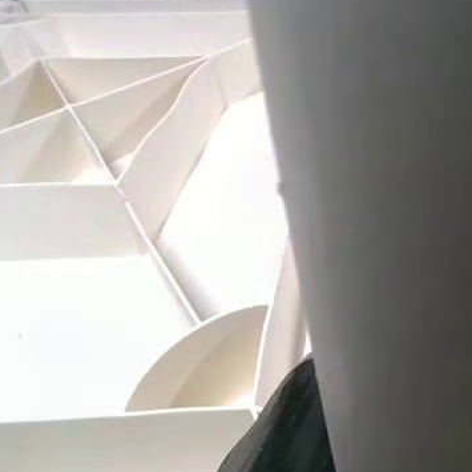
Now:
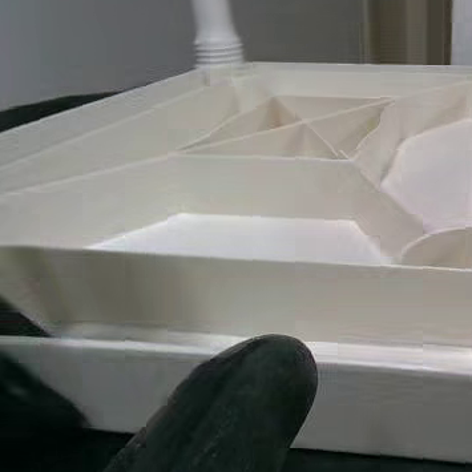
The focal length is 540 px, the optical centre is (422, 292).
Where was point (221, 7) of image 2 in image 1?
out of view
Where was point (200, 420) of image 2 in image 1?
on the gripper
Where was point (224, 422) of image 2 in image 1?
on the gripper
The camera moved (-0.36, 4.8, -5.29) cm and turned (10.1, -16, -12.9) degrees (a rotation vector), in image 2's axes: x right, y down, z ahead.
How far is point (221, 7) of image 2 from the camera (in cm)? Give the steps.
Same point in image 1: out of view, so can't triangulate
Estimated depth ~ 47.1 cm
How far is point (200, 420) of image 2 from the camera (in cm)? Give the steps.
Same point in image 1: it moves with the camera, so can't triangulate
Estimated depth ~ 6.5 cm
